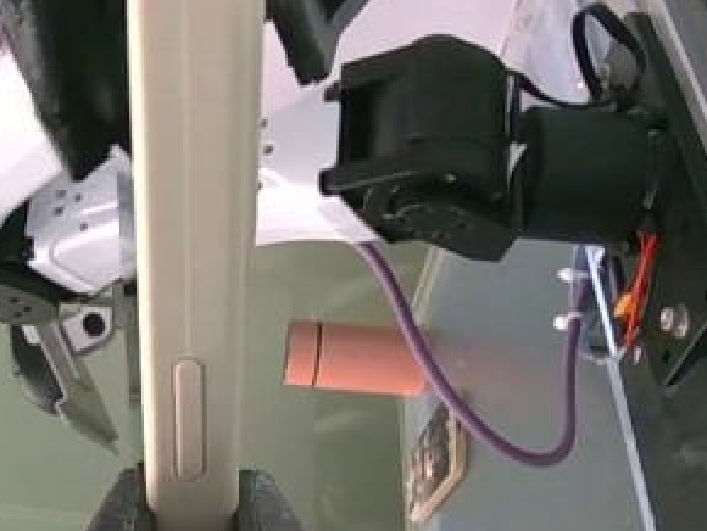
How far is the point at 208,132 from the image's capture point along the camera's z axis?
0.10 meters

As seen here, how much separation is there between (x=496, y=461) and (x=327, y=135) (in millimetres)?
328

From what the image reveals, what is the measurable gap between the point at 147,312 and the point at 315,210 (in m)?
0.35

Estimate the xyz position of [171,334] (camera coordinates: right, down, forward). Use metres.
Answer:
(-0.021, 0.008, 0.108)

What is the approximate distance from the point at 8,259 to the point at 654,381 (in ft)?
1.09

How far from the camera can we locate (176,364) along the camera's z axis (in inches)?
4.33

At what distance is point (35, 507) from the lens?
5.688 ft

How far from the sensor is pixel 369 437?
4.964 feet

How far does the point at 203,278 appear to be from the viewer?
10.6 centimetres

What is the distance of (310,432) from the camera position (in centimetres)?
149.0

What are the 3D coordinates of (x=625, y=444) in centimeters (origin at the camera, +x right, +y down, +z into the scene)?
(13.2, 8.9, 48.4)

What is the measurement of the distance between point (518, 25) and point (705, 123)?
331mm

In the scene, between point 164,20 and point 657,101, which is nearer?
point 164,20

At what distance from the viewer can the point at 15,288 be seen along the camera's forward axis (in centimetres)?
51.0

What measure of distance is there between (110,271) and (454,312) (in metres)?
0.40

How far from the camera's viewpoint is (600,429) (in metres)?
0.52

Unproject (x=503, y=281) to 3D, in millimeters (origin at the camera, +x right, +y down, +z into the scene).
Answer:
(107, 13, 725)

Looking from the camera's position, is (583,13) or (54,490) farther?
(54,490)

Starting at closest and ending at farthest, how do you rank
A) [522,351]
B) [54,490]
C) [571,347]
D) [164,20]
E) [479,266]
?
[164,20] → [571,347] → [522,351] → [479,266] → [54,490]

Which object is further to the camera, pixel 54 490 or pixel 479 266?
pixel 54 490

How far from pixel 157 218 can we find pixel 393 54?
1.198 feet

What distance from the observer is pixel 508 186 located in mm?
445

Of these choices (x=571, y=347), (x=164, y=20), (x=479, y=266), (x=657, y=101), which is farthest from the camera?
(x=479, y=266)
